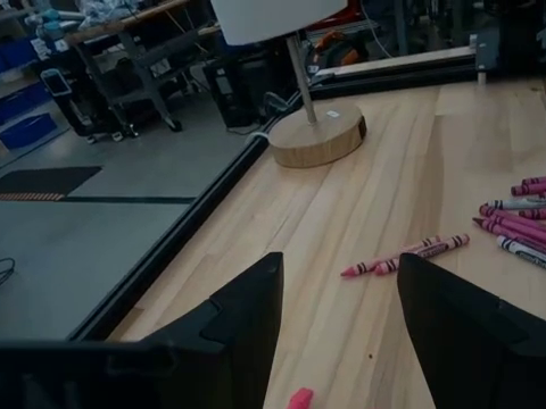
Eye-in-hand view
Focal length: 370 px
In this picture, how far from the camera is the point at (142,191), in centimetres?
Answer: Roughly 276.3 centimetres.
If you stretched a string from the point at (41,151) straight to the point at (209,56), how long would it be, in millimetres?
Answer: ~2503 millimetres
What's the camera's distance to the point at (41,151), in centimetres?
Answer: About 462.6 centimetres.
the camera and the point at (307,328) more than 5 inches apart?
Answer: Yes
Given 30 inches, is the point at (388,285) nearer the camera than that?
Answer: Yes
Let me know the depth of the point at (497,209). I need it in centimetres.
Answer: The point at (497,209) sits about 31.3 centimetres away.
